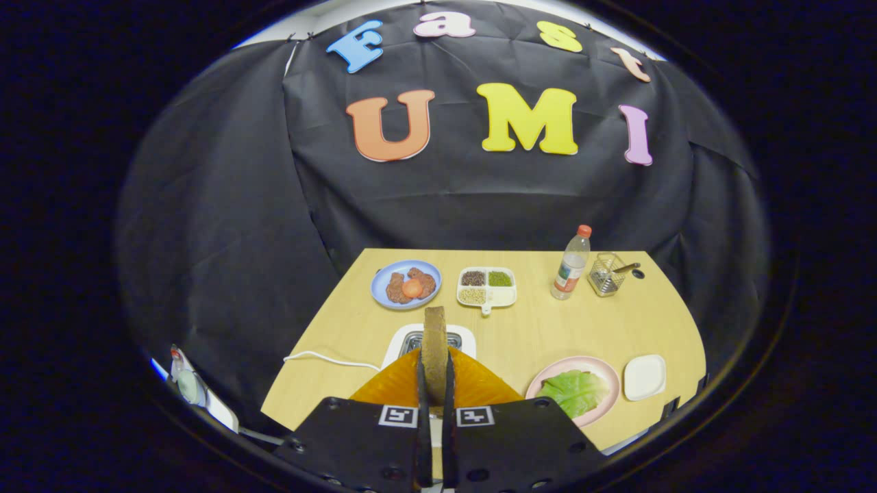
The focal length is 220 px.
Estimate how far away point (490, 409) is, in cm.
6.1
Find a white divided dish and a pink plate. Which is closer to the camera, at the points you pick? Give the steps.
White divided dish: at (501, 295), depth: about 56.7 cm
Pink plate: at (586, 363), depth: about 33.1 cm
Comparison: 33.1 < 56.7
Answer: pink plate
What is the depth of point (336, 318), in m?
0.53
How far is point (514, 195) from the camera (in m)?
0.78
